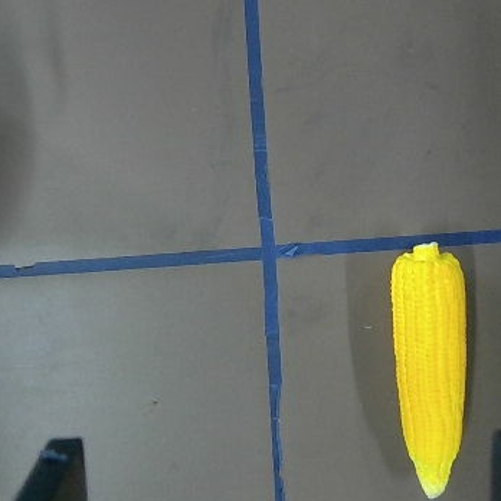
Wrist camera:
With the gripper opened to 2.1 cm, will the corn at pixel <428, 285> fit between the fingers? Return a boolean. false
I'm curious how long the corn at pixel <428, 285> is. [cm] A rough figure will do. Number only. 19
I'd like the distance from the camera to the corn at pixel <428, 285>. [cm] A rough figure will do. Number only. 46
